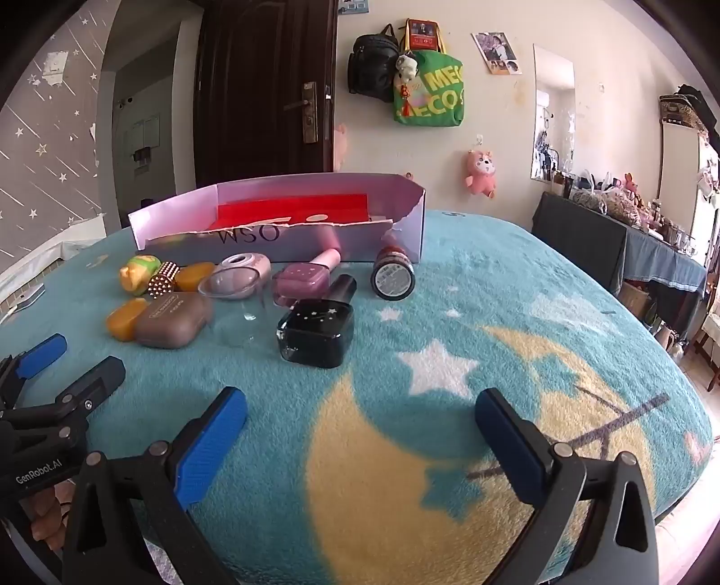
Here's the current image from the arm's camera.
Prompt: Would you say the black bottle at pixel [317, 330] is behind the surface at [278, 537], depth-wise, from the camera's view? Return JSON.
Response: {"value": true}

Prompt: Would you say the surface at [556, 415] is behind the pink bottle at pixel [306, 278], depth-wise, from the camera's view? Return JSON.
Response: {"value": false}

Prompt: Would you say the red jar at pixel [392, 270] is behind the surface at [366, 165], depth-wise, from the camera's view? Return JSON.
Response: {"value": false}

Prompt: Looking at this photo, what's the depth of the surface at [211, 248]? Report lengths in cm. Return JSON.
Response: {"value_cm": 22.8}

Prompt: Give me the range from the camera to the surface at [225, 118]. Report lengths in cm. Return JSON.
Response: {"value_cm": 93.8}

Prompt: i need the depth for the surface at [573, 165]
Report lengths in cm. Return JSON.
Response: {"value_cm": 107.2}

